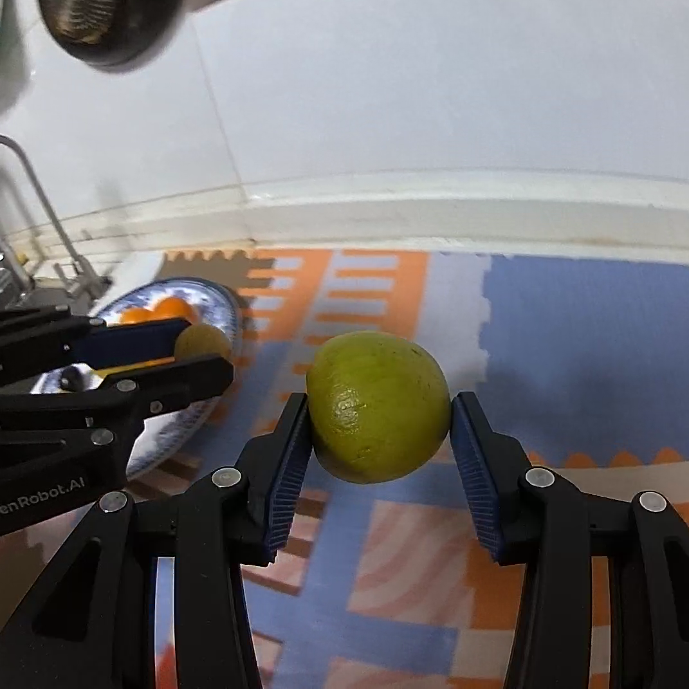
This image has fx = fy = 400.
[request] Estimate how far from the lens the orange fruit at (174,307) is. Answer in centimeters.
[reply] 28.3
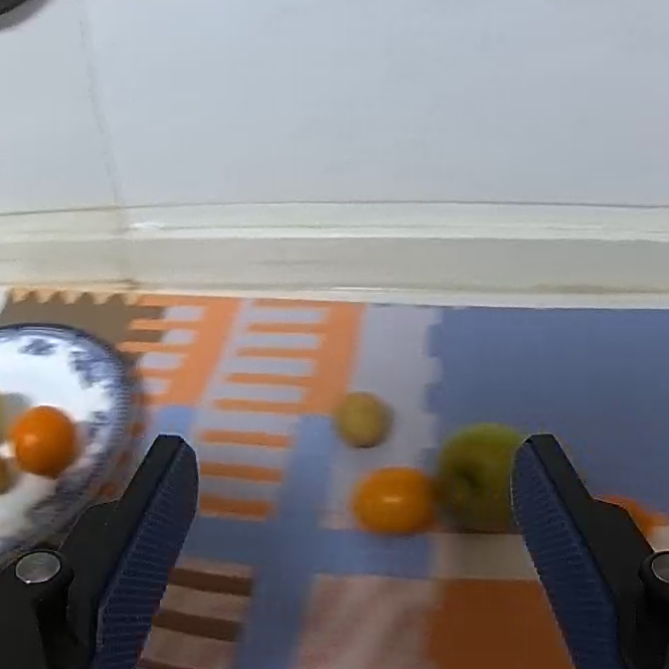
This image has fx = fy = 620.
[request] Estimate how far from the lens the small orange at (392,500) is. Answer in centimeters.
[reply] 25.6
